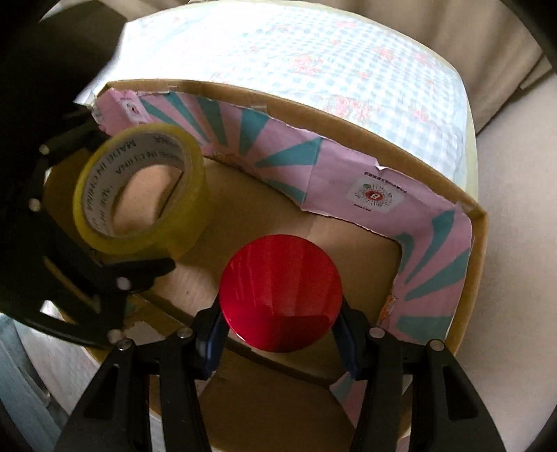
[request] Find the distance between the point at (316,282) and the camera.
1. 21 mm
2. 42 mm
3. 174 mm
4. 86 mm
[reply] 4.
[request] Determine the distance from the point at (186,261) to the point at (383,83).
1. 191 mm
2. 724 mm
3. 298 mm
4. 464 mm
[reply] 3.
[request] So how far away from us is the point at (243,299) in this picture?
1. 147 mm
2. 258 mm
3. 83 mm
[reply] 3.
